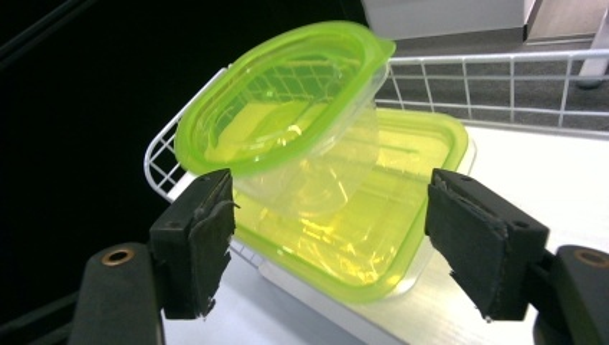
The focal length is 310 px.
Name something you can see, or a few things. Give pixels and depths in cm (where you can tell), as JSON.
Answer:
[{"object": "small green container", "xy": [287, 122]}, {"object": "flat green container", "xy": [366, 216], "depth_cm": 16.4}]

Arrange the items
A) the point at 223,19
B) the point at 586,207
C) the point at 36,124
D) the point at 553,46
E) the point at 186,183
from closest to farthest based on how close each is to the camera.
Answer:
the point at 586,207 < the point at 186,183 < the point at 36,124 < the point at 223,19 < the point at 553,46

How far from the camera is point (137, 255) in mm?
68

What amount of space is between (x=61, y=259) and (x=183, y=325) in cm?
78.9

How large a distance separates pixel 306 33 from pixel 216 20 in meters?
1.19

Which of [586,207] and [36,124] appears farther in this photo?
[36,124]

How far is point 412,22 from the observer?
1.76 metres

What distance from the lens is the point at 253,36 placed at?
133.0cm

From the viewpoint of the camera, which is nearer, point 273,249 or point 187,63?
point 273,249

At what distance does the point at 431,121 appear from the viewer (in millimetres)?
172

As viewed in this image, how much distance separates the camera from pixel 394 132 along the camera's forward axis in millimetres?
190

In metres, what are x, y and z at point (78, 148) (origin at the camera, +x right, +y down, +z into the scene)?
(-0.700, -0.072, 0.962)

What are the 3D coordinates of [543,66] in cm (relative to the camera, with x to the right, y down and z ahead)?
(96.1, -42.2, 124.2)

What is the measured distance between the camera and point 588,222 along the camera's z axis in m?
0.15

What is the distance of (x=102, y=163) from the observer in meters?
1.02

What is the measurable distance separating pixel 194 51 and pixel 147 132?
351 millimetres

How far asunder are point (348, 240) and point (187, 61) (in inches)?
46.36

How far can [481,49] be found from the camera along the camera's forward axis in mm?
1533
